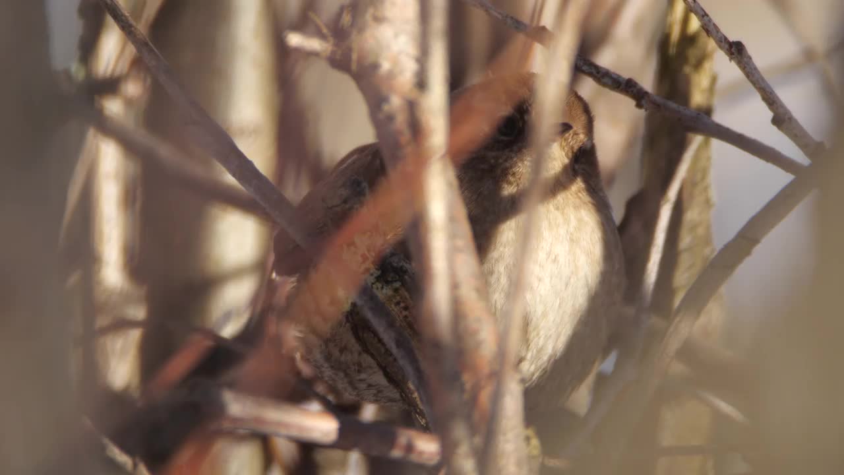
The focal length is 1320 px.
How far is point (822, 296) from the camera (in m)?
0.170
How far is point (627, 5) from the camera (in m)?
0.282
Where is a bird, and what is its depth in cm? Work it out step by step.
Pixel: (496, 225)
Endpoints: (301, 329), (610, 210)
Span in pixels = √((610 − 301)² + (329 − 210)²) = 331 px
Real span ≈ 6.3 cm
Depth = focal length × real span / span in pixels = 1320 × 6.3 / 331 = 25.1 cm
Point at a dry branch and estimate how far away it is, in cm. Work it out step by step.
Pixel: (641, 309)
Endpoints: (572, 456), (699, 136)
Span in pixels = √((699 − 572)² + (456 − 136)²) = 344 px
Real span ≈ 6.5 cm
Depth = focal length × real span / span in pixels = 1320 × 6.5 / 344 = 24.9 cm
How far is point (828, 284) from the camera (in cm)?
16.9
